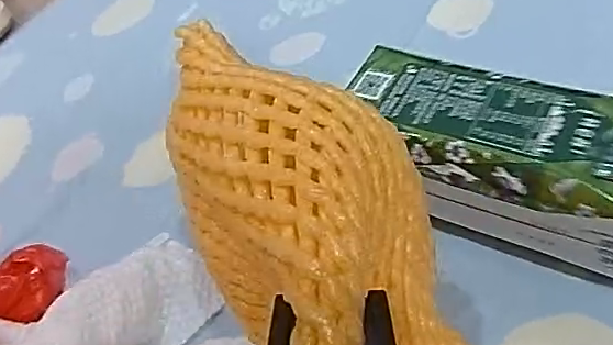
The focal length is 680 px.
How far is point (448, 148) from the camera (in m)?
0.217
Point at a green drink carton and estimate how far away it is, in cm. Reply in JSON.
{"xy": [537, 160], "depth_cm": 20.0}
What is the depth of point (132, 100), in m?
0.385
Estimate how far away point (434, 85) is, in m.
0.234
